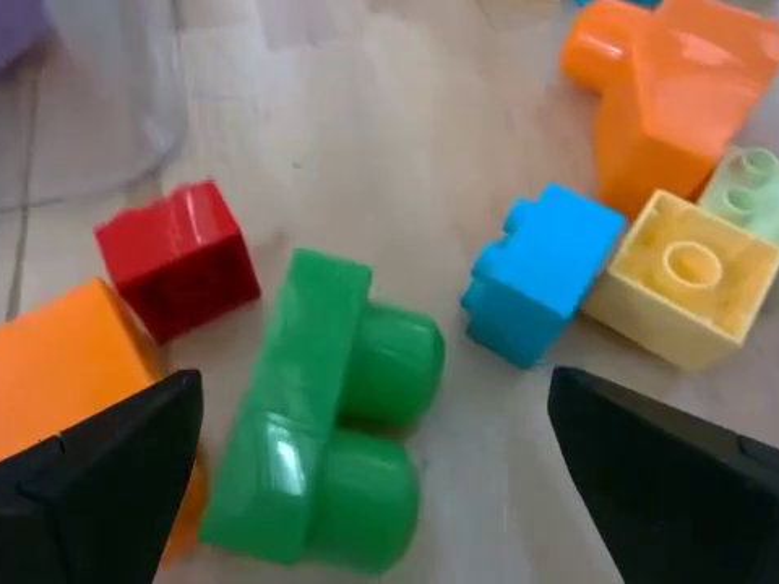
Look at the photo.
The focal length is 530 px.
If air were blown at the orange block at 680,62 from the photo's middle outward, which way would the orange block at 680,62 be pushed, right or left?
[a] left
[b] right
-> b
If every pixel's y is replaced by the image height minus y, which side of the orange block at 680,62 does the small red block at 172,249 land on, left or right?
[a] right
[b] left
-> b
